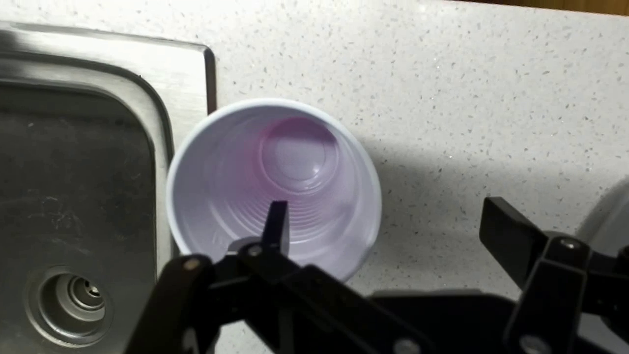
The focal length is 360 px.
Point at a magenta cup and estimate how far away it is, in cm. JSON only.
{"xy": [269, 151], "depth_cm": 26.7}
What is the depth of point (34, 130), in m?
0.41
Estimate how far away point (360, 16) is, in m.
0.24
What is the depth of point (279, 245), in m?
0.12
